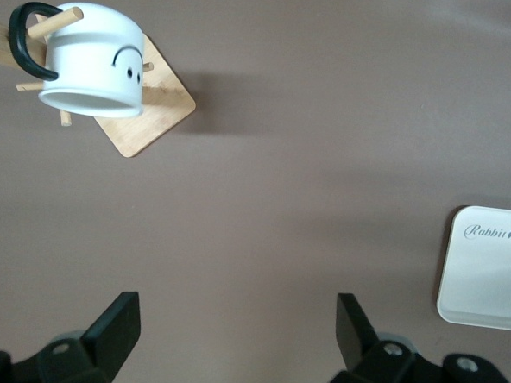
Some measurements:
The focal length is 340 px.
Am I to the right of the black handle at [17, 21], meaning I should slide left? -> yes
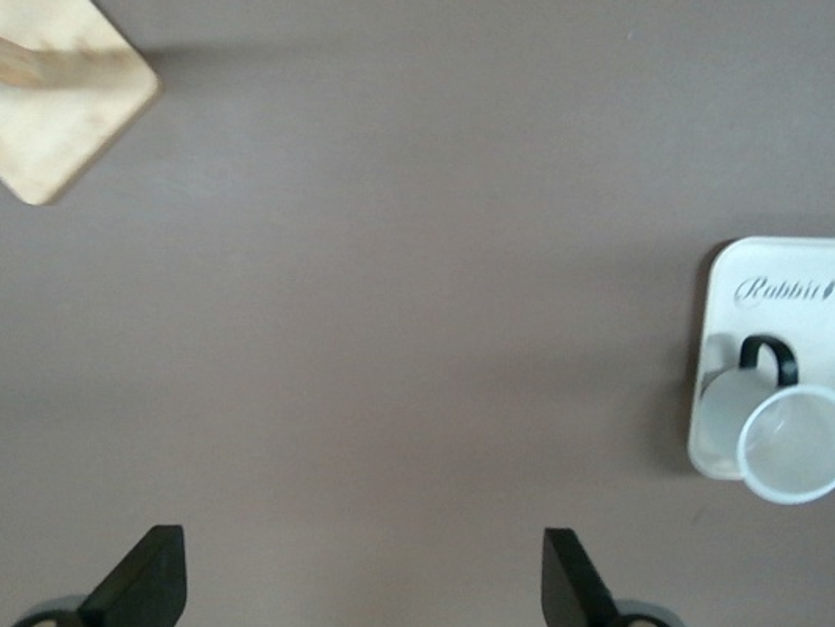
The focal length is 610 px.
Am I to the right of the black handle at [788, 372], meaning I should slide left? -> no
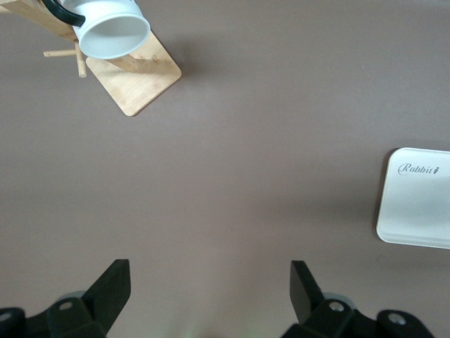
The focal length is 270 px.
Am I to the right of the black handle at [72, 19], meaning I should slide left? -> yes
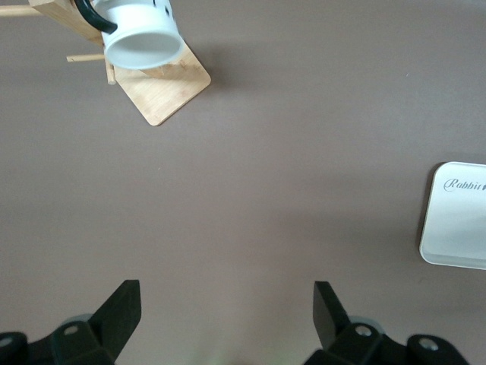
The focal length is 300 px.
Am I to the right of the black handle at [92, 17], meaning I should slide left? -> yes
